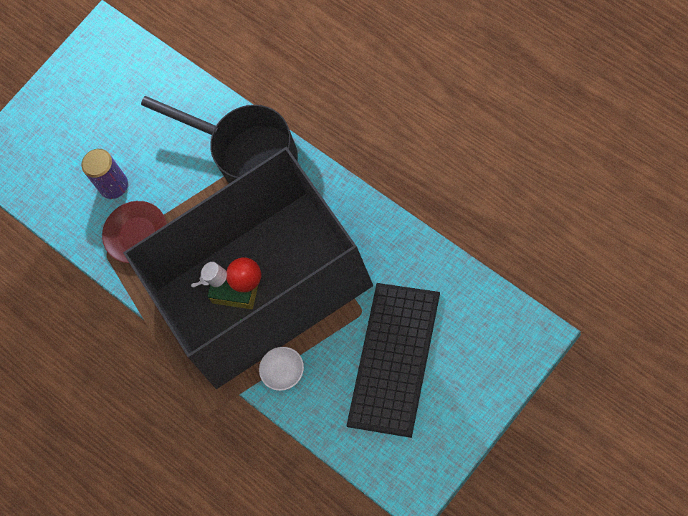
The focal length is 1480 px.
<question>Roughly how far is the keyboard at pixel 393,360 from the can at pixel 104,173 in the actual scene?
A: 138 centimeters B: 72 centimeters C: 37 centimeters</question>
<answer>B: 72 centimeters</answer>
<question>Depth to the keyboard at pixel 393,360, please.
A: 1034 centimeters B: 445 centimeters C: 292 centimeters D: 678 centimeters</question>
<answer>C: 292 centimeters</answer>
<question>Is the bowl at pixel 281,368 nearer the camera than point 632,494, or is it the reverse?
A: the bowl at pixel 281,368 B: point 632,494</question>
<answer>A: the bowl at pixel 281,368</answer>
